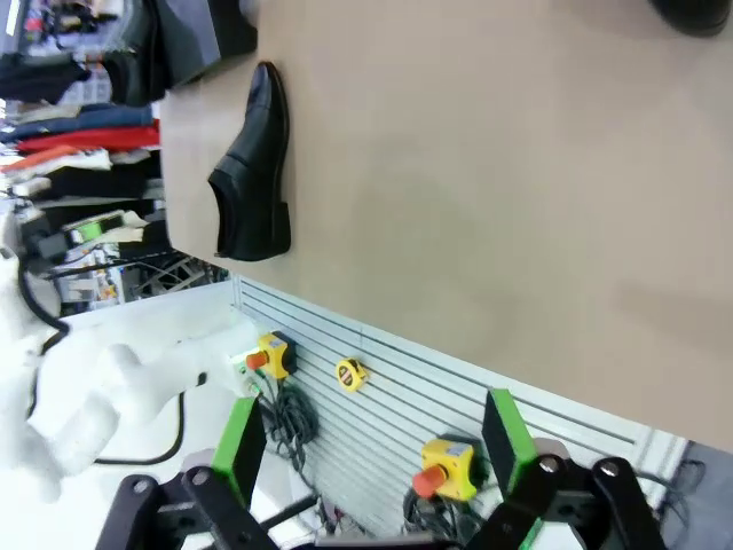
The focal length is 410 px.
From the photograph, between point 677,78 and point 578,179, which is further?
point 578,179

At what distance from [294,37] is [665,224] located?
1.570 feet

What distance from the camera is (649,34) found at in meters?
0.202

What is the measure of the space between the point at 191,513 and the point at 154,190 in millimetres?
1909

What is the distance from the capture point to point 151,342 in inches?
72.63

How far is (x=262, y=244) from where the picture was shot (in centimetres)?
54.3

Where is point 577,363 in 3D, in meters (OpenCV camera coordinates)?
(0.172, 0.067, 0.305)

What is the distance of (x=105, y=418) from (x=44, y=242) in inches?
16.90

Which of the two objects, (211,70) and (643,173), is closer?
(643,173)

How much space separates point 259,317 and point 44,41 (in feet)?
12.170

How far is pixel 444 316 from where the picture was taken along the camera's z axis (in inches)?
15.76

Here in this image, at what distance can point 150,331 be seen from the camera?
1866mm

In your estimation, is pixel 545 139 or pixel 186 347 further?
pixel 186 347

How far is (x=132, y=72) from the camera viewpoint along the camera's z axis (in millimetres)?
607

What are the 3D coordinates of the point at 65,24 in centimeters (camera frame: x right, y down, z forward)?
(-267.8, -229.2, 247.3)

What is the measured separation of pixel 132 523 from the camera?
73 millimetres

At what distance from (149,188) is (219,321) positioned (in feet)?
2.680

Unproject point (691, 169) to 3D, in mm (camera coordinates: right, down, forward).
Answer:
(217, -75, 210)

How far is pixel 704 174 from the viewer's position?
0.203 meters

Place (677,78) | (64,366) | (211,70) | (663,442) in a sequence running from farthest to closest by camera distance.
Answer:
(64,366) > (211,70) > (663,442) > (677,78)

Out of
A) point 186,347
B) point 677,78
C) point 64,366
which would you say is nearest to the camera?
point 677,78

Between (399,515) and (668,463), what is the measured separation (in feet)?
1.824

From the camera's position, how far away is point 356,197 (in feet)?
1.499
